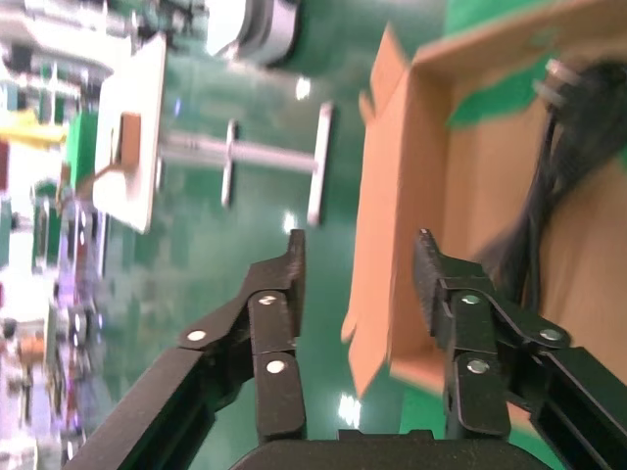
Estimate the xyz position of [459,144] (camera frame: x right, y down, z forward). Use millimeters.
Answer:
(119, -73, 340)

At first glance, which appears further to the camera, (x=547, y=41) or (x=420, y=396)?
(x=420, y=396)

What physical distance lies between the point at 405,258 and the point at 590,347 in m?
0.14

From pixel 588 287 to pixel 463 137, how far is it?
0.15 meters

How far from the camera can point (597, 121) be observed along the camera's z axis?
250 millimetres

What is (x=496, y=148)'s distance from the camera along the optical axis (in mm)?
313

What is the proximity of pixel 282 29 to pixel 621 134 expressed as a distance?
63.0cm

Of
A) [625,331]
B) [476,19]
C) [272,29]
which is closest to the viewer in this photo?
[625,331]

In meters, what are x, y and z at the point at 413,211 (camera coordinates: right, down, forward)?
(0.083, -0.020, 0.349)

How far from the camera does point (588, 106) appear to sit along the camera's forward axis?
0.25 meters

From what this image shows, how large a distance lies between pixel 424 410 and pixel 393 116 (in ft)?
0.84

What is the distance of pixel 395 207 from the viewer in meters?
0.35

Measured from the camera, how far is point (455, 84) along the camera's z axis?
13.60 inches

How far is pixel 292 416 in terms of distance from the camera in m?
0.08

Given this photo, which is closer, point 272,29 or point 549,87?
point 549,87

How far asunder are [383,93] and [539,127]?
0.502 feet

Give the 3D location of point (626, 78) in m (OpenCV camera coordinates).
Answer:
(0.181, -0.091, 0.237)

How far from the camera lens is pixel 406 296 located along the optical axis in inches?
13.90

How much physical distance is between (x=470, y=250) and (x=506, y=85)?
126mm

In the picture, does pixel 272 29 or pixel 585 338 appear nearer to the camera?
pixel 585 338

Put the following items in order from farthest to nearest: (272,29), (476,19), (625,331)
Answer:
(272,29) > (476,19) > (625,331)

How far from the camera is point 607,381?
89 mm

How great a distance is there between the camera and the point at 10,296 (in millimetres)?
3901
